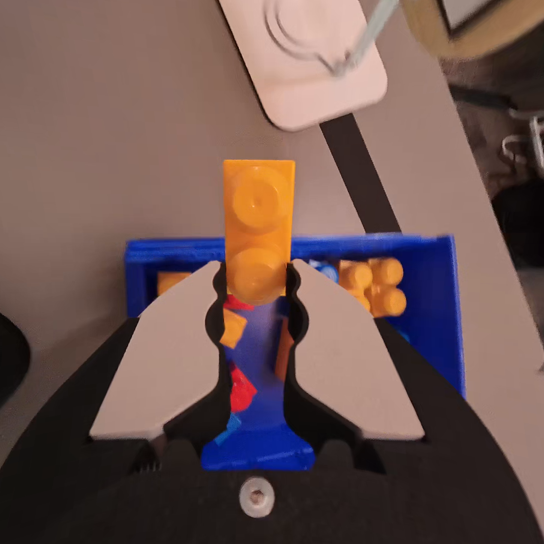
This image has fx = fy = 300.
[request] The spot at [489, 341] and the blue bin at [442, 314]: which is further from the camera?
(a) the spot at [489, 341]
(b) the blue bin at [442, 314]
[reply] a
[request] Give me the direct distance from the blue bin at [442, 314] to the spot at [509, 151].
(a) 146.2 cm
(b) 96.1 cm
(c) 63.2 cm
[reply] a
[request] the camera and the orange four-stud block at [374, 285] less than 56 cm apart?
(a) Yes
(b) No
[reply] a
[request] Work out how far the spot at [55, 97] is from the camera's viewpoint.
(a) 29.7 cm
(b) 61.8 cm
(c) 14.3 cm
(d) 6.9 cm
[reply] a
